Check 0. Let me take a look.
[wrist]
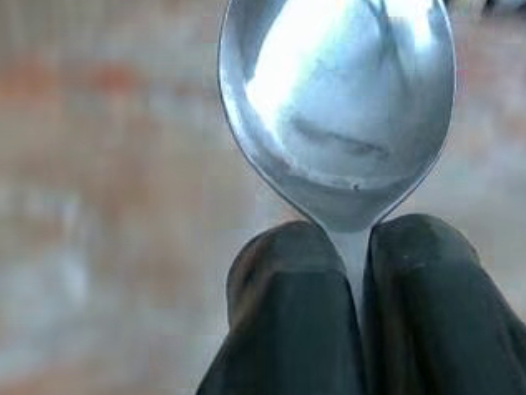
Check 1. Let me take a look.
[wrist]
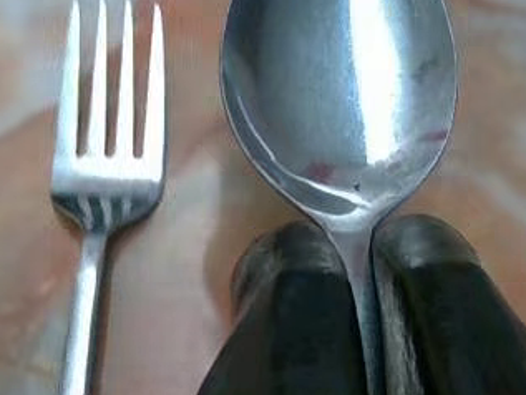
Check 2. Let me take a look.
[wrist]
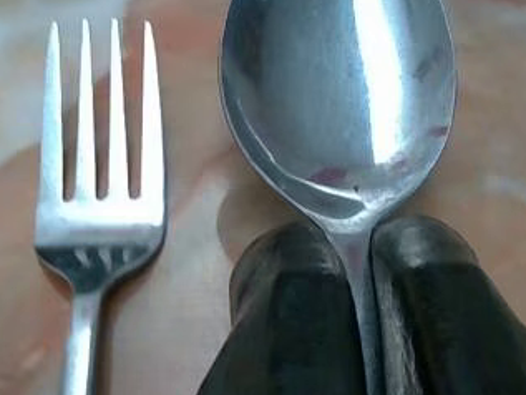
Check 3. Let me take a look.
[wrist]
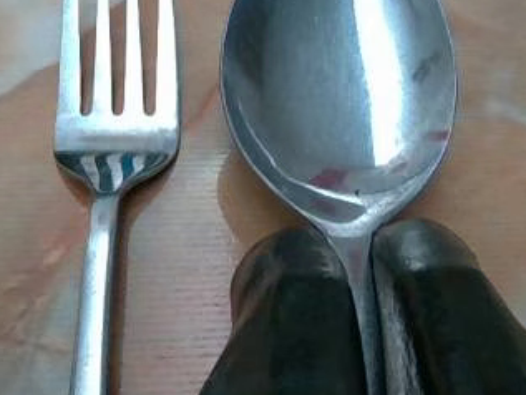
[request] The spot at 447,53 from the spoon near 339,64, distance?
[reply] The distance is about 0.021 m.
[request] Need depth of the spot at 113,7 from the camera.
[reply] Maybe 0.155 m.
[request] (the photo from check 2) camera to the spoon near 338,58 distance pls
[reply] 0.117 m from the camera.
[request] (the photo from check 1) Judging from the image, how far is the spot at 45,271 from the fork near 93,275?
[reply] 0.011 m or so.
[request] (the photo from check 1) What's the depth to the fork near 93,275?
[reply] Depth: 0.126 m.
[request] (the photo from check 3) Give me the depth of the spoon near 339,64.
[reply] The depth is 0.120 m.
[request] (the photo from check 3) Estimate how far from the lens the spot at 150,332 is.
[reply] The spot at 150,332 sits about 0.106 m away.
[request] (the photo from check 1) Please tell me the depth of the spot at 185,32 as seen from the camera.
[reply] 0.179 m, roughly.
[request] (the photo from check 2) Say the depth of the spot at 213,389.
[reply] It's about 0.074 m away.
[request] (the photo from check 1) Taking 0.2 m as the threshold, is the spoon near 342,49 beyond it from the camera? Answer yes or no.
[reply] No.
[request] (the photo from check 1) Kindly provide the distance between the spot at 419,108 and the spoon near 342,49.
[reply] roughly 0.016 m
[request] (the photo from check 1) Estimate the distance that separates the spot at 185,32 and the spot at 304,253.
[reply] It's about 0.103 m.
